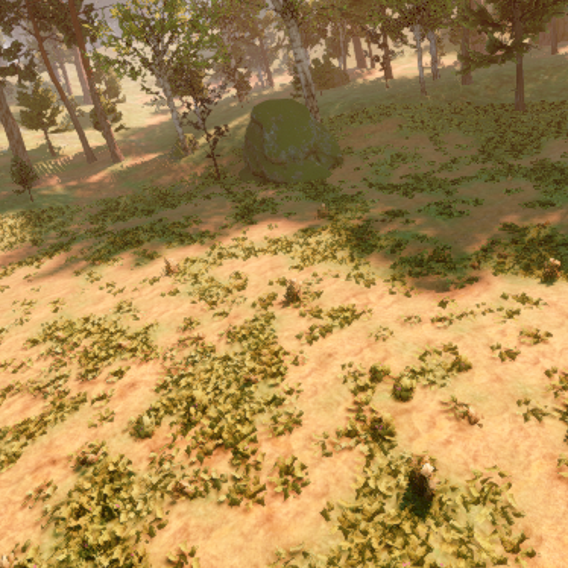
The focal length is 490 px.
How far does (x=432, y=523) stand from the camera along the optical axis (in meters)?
10.1

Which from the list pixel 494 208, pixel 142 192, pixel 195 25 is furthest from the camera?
pixel 142 192

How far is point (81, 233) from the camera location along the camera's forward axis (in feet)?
99.8

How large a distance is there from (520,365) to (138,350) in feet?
38.4

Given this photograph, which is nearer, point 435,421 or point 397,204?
point 435,421

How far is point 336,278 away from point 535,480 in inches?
396

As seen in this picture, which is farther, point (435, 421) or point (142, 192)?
point (142, 192)

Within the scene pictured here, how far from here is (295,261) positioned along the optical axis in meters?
20.8

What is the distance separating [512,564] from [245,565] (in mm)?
4788

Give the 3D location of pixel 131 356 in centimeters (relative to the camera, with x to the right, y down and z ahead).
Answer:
(-505, 226, 1665)

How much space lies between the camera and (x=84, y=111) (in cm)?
6089

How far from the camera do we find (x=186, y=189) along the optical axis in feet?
116

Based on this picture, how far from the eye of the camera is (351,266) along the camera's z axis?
64.6ft

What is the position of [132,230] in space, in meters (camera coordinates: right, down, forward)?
(-8.57, -3.21, 27.47)

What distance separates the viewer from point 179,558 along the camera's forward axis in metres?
10.4

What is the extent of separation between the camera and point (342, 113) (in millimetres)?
37655

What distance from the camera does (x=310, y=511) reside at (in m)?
10.8

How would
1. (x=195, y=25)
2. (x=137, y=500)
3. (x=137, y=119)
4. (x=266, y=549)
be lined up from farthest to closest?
(x=137, y=119) → (x=195, y=25) → (x=137, y=500) → (x=266, y=549)

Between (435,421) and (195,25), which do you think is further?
(195,25)

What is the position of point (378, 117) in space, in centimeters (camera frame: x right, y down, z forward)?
(726, -1281, 3559)

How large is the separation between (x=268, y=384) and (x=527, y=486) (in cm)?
676

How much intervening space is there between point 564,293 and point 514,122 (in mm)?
20279

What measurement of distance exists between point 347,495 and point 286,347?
5.53 metres
